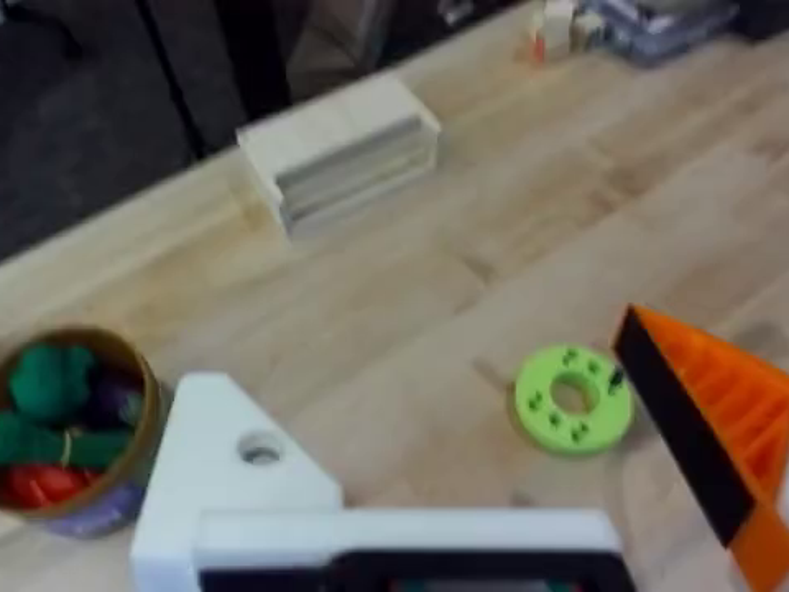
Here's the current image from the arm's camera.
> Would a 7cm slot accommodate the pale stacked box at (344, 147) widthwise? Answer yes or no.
no
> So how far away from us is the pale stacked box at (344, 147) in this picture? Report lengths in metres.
0.60m
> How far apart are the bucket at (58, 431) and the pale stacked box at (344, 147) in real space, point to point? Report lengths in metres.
0.36m
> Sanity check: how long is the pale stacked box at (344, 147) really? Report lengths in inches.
7in
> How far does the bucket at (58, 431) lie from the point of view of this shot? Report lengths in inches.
17in
